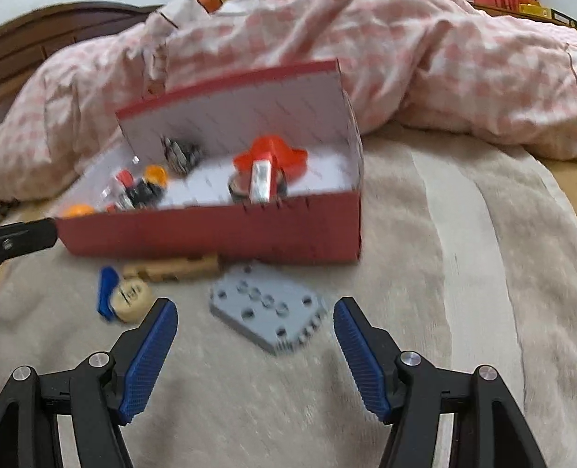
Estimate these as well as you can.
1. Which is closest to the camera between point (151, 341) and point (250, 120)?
Point (151, 341), it seems.
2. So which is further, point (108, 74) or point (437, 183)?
That would be point (108, 74).
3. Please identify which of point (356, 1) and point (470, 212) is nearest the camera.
Point (470, 212).
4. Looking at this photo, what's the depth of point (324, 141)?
29.0 centimetres, roughly.
